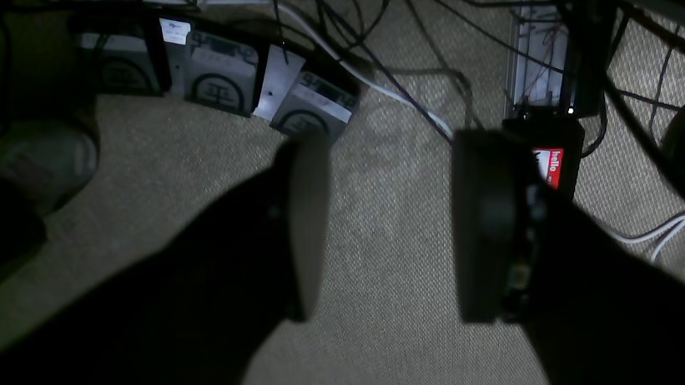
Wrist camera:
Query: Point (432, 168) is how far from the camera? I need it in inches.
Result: 26.5 in
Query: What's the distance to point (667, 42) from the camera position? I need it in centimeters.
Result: 56.6 cm
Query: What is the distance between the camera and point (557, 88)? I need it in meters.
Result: 0.512 m
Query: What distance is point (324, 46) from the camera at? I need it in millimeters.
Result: 596 mm
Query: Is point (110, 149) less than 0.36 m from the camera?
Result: No
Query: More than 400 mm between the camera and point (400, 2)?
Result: Yes
